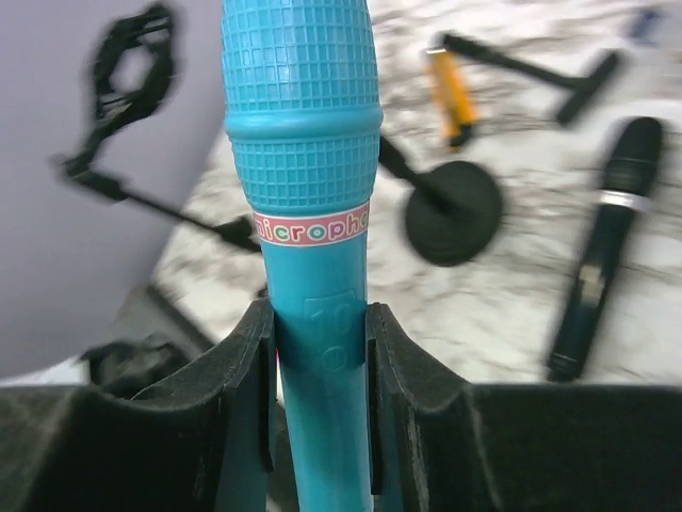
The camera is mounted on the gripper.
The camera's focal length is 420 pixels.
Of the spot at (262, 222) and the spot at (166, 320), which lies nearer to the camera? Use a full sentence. Of the spot at (262, 222) and the spot at (166, 320), the lower depth value goes to the spot at (262, 222).
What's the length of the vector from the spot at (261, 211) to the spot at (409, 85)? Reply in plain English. Straight-line distance, the spot at (261, 211) to the spot at (409, 85): 454 millimetres.
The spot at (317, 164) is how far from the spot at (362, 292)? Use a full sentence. The real-world distance between the spot at (362, 292) and the spot at (317, 164) is approximately 46 millimetres.
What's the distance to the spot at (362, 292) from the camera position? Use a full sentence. The spot at (362, 292) has a depth from the camera of 133 millimetres.
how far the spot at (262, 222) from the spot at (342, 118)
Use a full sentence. The distance of the spot at (262, 222) from the spot at (342, 118) is about 37 millimetres.
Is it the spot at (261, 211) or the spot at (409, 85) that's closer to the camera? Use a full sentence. Of the spot at (261, 211) and the spot at (409, 85), the one in front from the camera's view is the spot at (261, 211).
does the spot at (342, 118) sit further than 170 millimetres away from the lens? nope
